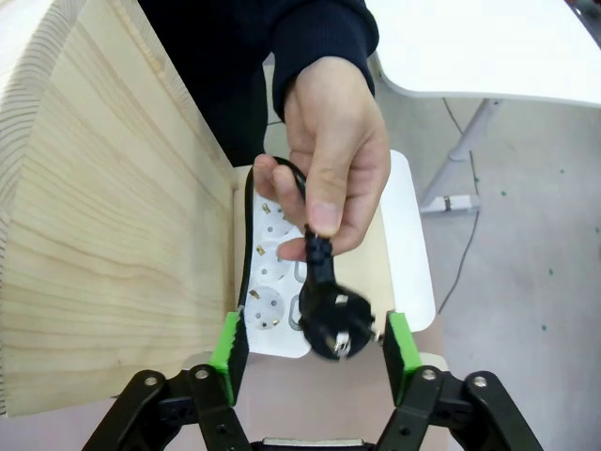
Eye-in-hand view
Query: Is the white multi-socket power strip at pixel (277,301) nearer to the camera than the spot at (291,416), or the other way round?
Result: The white multi-socket power strip at pixel (277,301) is closer.
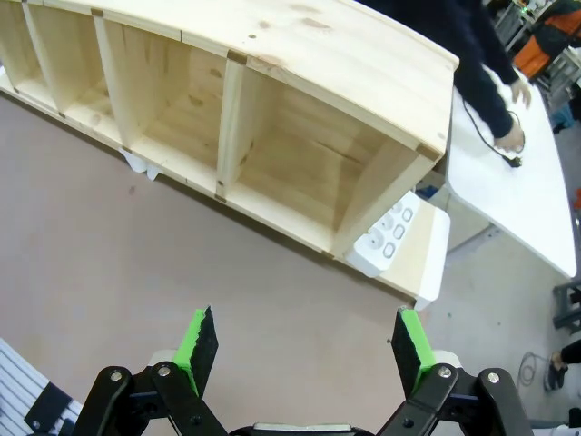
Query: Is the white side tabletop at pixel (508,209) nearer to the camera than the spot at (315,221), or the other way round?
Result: The spot at (315,221) is closer.
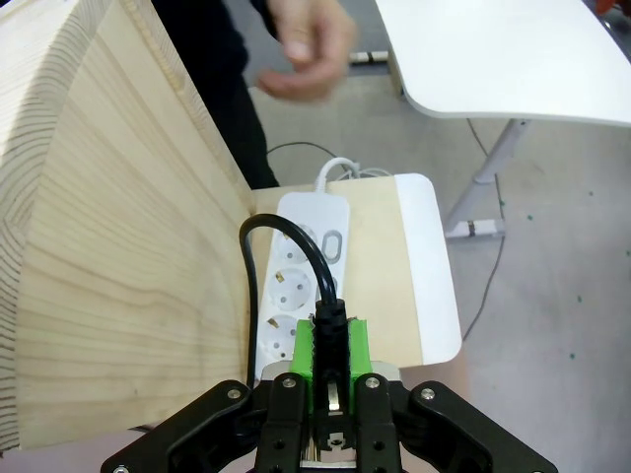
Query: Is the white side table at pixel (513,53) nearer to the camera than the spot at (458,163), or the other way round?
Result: The white side table at pixel (513,53) is closer.
